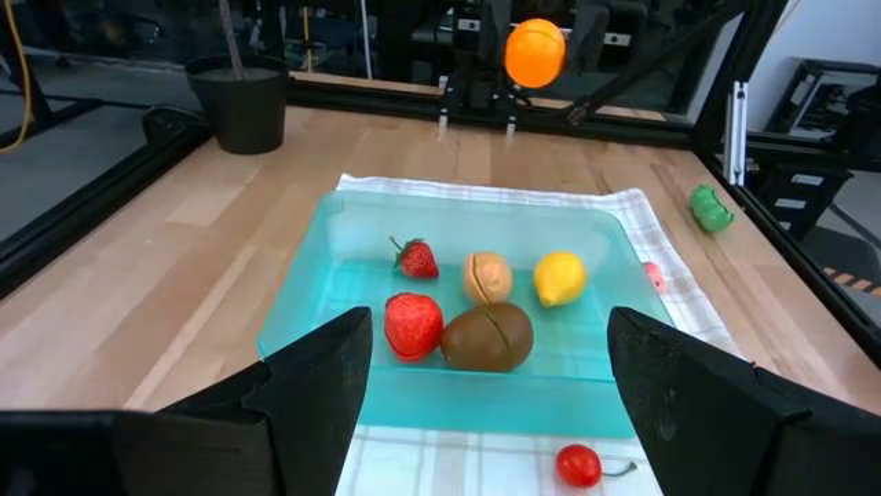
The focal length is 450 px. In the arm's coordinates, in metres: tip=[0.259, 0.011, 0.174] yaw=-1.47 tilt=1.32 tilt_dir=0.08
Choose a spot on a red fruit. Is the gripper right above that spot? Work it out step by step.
Red fruit: at (412, 324)
Where the gripper would land: below the image
Gap right in the image ≈ -0.019 m
Gap up in the image ≈ 0.144 m
Image right, in the arm's axes = (cos(yaw), sin(yaw)) = (cos(-1.47), sin(-1.47)) = (0.101, -0.995)
Image up, in the arm's axes = (-sin(yaw), cos(yaw)) = (0.995, 0.101)
Move = gap right × image right + gap up × image up = -0.019 × (0.101, -0.995) + 0.144 × (0.995, 0.101) = (0.141, 0.033) m
New position = tip + move = (0.259, 0.011) + (0.141, 0.033) = (0.400, 0.044) m
Length of the move = √(0.141² + 0.033²) = 0.145 m
Lined up (within 0.02 m)? 0.145 ≥ 0.02, so no
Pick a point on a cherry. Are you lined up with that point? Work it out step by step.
Cherry: at (581, 466)
Where the gripper would land: below the image
Gap right in the image ≈ 0.087 m
Gap up in the image ≈ 0.064 m
Image right, in the arm's axes = (cos(yaw), sin(yaw)) = (cos(-1.47), sin(-1.47)) = (0.101, -0.995)
Image up, in the arm's axes = (-sin(yaw), cos(yaw)) = (0.995, 0.101)
Move = gap right × image right + gap up × image up = 0.087 × (0.101, -0.995) + 0.064 × (0.995, 0.101) = (0.072, -0.080) m
New position = tip + move = (0.259, 0.011) + (0.072, -0.080) = (0.331, -0.069) m
Length of the move = √(0.072² + (-0.080)²) = 0.108 m
Lined up (within 0.02 m)? 0.108 ≥ 0.02, so no
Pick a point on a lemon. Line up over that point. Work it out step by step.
Lemon: at (559, 277)
Where the gripper would land: below the image
Gap right in the image ≈ 0.098 m
Gap up in the image ≈ 0.209 m
Image right, in the arm's axes = (cos(yaw), sin(yaw)) = (cos(-1.47), sin(-1.47)) = (0.101, -0.995)
Image up, in the arm's axes = (-sin(yaw), cos(yaw)) = (0.995, 0.101)
Move = gap right × image right + gap up × image up = 0.098 × (0.101, -0.995) + 0.209 × (0.995, 0.101) = (0.218, -0.076) m
New position = tip + move = (0.259, 0.011) + (0.218, -0.076) = (0.477, -0.065) m
Length of the move = √(0.218² + (-0.076)²) = 0.231 m
Lined up before the move (within 0.02 m)? 0.231 ≥ 0.02, so no
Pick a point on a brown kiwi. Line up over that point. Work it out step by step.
Brown kiwi: at (485, 338)
Where the gripper would land: below the image
Gap right in the image ≈ 0.029 m
Gap up in the image ≈ 0.131 m
Image right, in the arm's axes = (cos(yaw), sin(yaw)) = (cos(-1.47), sin(-1.47)) = (0.101, -0.995)
Image up, in the arm's axes = (-sin(yaw), cos(yaw)) = (0.995, 0.101)
Move = gap right × image right + gap up × image up = 0.029 × (0.101, -0.995) + 0.131 × (0.995, 0.101) = (0.133, -0.016) m
New position = tip + move = (0.259, 0.011) + (0.133, -0.016) = (0.392, -0.005) m
Length of the move = √(0.133² + (-0.016)²) = 0.134 m
Lined up before the move (within 0.02 m)? 0.134 ≥ 0.02, so no
